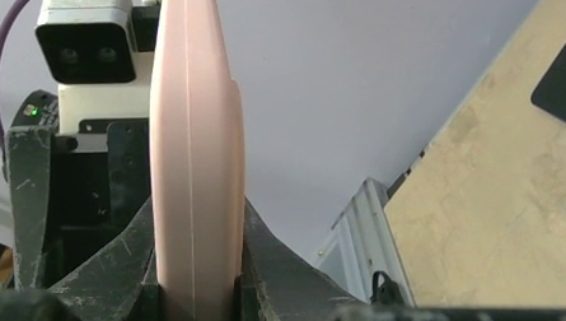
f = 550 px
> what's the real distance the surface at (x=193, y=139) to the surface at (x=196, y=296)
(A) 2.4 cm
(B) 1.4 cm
A
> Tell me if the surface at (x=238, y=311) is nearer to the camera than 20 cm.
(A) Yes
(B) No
A
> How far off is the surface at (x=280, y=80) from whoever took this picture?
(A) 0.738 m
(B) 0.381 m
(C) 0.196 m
A
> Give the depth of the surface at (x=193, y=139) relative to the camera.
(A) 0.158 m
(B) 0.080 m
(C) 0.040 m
B
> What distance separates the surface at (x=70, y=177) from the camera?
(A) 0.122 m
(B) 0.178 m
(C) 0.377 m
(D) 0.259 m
D
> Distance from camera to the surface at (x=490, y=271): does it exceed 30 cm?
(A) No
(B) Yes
B
